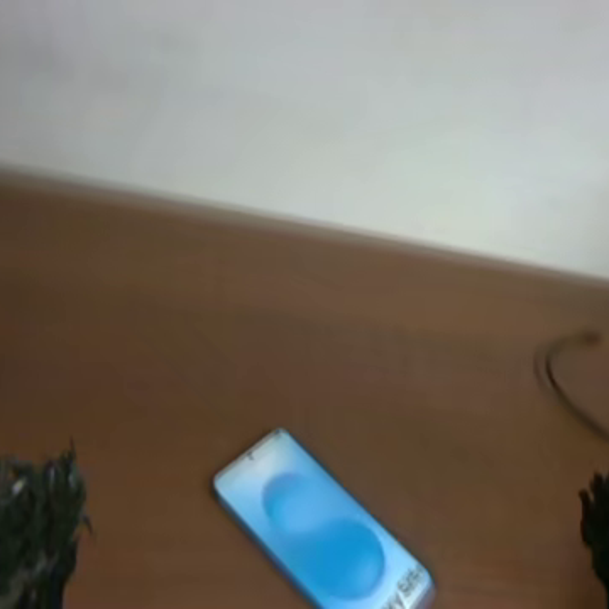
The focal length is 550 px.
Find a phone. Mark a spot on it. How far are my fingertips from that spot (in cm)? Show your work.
Where the fingertips would meet: at (339, 499), depth ≈ 9.5 cm
Phone: at (345, 560), depth ≈ 37.9 cm
Forward = object depth - fingertip depth = 37.9 - 9.5 = 28.4 cm
Right of the fingertips ≈ 0.2 cm
Down from the fingertips ≈ 14.3 cm
Distance = √(forward² + right² + down²) = √(28.4² + 0.2² + 14.3²) = 31.8 cm
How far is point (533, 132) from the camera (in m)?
0.602
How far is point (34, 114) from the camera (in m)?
0.541
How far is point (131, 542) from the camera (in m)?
0.355
